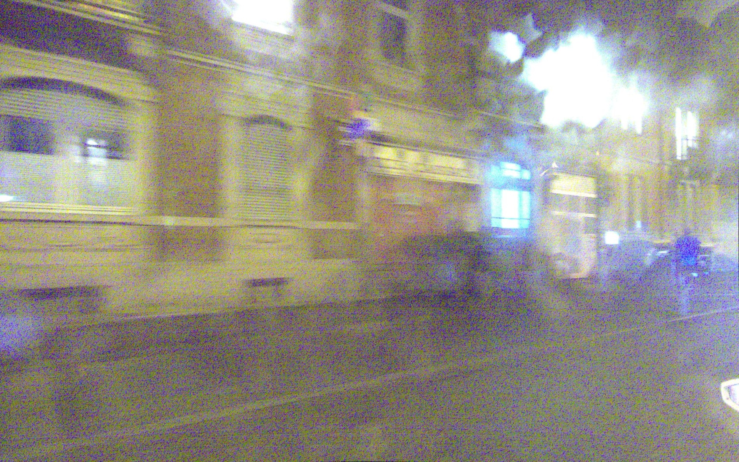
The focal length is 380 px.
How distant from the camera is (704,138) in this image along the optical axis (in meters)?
17.4

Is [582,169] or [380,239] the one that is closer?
[380,239]

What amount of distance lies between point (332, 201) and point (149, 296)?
12.5 ft

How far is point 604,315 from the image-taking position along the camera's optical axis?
705cm

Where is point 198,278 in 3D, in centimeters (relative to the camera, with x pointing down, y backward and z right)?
(76, -674, -309)

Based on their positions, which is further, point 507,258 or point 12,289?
point 507,258

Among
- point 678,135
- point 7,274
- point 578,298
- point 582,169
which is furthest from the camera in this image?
point 678,135

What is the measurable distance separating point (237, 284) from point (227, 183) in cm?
183

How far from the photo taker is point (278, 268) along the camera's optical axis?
7508 millimetres

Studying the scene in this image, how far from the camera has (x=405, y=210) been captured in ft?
30.2

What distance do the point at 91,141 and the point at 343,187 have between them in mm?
8148

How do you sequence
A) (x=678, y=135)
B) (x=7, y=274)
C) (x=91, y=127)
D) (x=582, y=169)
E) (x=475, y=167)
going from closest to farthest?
(x=7, y=274)
(x=91, y=127)
(x=475, y=167)
(x=582, y=169)
(x=678, y=135)

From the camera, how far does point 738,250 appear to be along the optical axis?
765 inches

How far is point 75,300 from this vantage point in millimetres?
5998

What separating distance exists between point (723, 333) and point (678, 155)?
14.5 m

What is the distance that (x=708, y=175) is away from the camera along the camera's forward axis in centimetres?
1691

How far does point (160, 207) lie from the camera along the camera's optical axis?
6542mm

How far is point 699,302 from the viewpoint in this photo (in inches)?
346

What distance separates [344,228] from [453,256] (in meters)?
2.52

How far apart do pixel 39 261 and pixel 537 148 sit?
12.0m

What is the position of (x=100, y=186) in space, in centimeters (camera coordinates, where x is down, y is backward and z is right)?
(-77, -638, -457)

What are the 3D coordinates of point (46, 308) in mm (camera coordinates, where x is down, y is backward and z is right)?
(1100, -5798, -4980)

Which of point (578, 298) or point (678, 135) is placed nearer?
point (578, 298)
